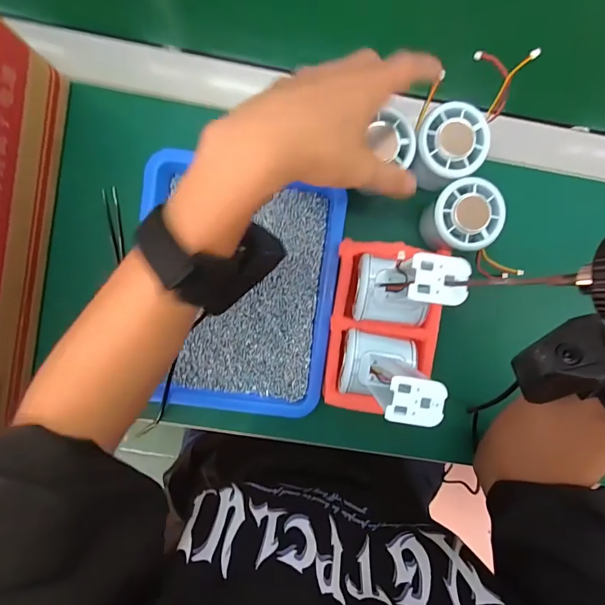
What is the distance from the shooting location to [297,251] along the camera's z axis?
0.371 metres

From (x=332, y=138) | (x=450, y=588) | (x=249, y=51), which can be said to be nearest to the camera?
(x=332, y=138)

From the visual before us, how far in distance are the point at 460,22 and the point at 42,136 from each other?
2.499 feet

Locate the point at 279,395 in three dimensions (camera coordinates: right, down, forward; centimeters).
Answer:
(-2.0, 8.8, 36.3)

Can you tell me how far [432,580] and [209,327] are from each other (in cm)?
27.0

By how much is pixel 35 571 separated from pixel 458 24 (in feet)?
3.171

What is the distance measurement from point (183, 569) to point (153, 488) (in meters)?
0.063

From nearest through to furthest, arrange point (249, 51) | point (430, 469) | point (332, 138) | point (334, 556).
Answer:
1. point (332, 138)
2. point (334, 556)
3. point (430, 469)
4. point (249, 51)

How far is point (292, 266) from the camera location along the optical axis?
14.61 inches

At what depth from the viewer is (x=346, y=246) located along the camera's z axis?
13.56 inches

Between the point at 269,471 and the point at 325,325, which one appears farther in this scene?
the point at 269,471

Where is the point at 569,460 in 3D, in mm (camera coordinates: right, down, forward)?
(186, 111, 255)

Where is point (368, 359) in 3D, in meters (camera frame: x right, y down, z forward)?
(0.053, 0.046, 0.307)

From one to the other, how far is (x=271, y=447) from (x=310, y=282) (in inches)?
8.25

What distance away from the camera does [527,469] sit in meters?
0.282

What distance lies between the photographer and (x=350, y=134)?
0.754 feet

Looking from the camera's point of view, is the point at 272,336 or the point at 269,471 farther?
the point at 269,471

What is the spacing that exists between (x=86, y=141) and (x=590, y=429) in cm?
47.7

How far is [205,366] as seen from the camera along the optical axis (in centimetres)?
36.4

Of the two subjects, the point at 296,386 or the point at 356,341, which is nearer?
the point at 356,341

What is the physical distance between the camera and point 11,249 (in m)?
0.336

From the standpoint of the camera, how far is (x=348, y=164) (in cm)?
23.3

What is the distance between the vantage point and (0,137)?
12.26 inches
